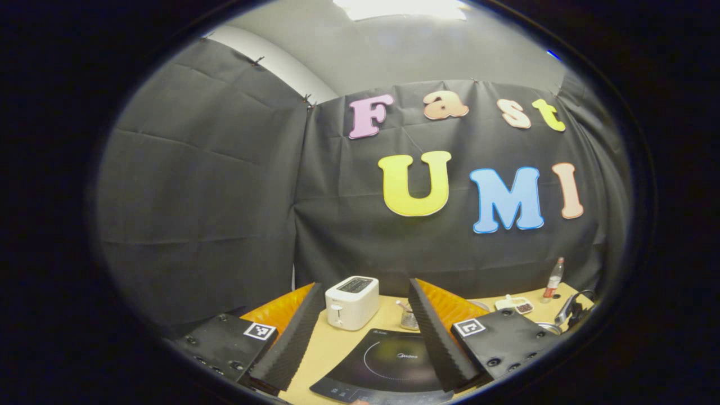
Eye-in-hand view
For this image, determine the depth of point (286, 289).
818 millimeters

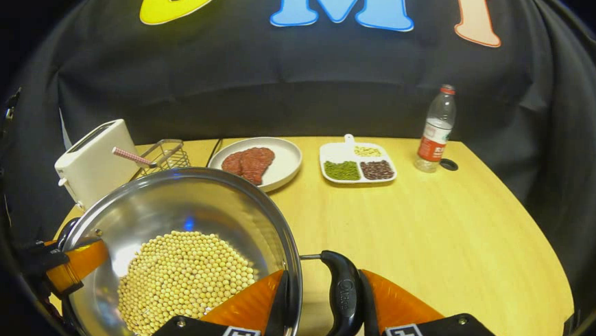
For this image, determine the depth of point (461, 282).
207 millimeters

